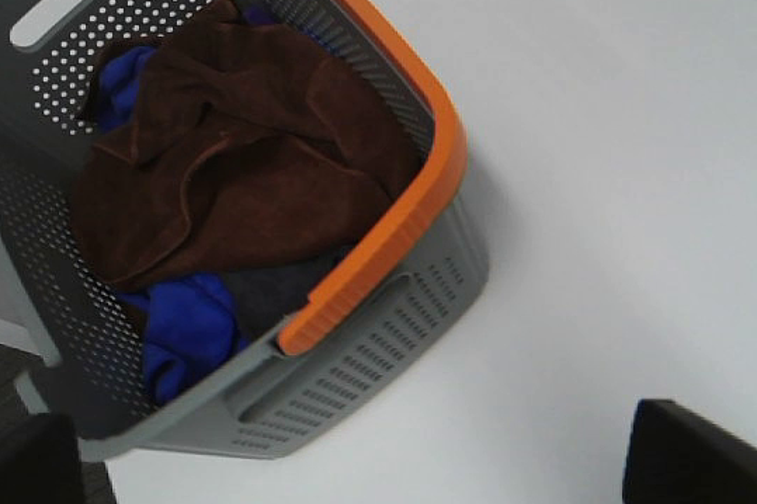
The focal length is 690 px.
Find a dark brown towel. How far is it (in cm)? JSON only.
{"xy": [257, 156], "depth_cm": 50.5}
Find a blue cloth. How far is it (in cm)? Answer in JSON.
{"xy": [191, 333], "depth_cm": 48.3}
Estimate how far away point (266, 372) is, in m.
0.347
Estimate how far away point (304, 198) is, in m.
0.485
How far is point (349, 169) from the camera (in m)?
0.470
